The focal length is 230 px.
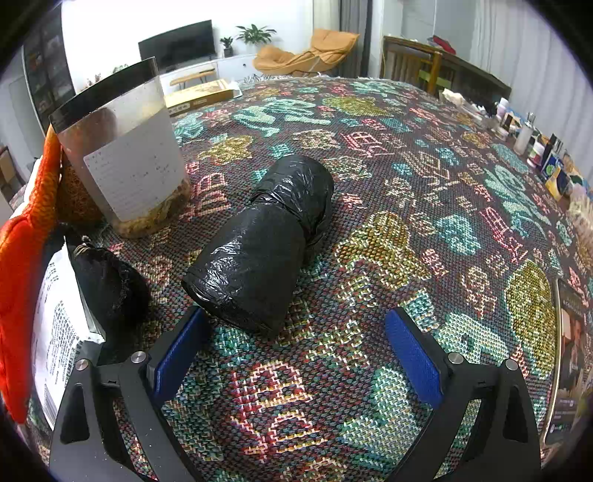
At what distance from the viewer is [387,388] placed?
0.09 m

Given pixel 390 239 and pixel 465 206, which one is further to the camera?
pixel 465 206

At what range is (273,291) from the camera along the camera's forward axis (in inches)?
3.66

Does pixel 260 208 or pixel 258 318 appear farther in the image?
pixel 260 208

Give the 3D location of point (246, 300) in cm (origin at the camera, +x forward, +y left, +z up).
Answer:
(8.4, 1.8, -2.1)

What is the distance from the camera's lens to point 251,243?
0.10 m

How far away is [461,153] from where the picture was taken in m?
0.23

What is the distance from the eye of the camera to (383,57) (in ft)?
5.02

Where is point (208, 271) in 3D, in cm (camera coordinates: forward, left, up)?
(8.7, 3.4, -1.0)

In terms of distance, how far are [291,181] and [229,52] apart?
9.309ft

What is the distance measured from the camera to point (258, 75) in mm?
2043

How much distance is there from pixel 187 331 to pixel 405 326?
9.5 centimetres

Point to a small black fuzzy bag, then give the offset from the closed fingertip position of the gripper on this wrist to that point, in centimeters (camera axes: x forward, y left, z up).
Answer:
[107,285], offset (-4.1, 9.7, 1.6)

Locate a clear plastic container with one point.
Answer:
[126, 155]

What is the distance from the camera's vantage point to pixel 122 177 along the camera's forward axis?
0.11 m

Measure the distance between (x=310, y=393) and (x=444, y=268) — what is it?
11.4 cm

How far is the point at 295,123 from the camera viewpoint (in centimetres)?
25.1

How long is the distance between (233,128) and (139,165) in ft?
0.53

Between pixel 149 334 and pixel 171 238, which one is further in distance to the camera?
pixel 171 238
